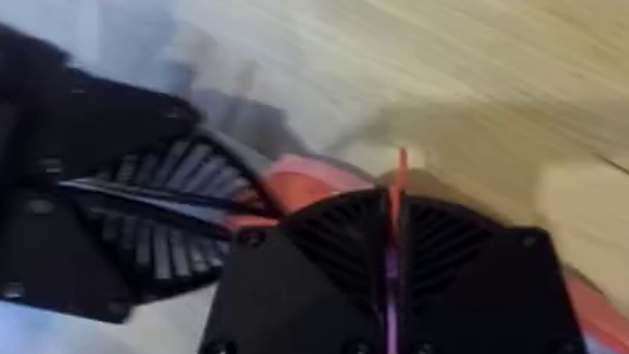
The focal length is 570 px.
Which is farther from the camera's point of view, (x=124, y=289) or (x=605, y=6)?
(x=605, y=6)

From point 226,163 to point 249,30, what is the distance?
11.8 cm

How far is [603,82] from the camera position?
0.969ft

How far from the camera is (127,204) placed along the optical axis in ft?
0.74

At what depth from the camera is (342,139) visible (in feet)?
1.06

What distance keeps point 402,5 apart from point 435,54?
1.34 inches

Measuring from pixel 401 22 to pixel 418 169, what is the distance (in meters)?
0.08

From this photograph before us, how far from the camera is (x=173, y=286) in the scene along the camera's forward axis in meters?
0.23

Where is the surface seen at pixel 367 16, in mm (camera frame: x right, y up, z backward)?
(30, 92, -319)

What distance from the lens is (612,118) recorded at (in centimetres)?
29.5

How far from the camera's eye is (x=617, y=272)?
29.8cm

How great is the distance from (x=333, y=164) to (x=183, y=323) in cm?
12.8

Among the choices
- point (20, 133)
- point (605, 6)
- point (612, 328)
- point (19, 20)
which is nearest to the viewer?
point (20, 133)

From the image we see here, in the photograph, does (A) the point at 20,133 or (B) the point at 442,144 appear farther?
(B) the point at 442,144

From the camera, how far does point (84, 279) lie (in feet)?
0.71

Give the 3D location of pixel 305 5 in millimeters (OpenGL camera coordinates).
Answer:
(-5, 99, -326)

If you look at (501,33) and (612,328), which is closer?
(612,328)

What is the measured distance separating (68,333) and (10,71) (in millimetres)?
204

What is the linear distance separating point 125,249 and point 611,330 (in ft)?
0.74

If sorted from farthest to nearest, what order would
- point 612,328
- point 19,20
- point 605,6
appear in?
point 19,20, point 605,6, point 612,328

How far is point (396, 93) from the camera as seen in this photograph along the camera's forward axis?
1.042ft

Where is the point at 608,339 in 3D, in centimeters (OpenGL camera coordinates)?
(14.3, -8.0, -26.4)

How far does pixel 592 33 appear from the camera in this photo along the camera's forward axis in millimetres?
296
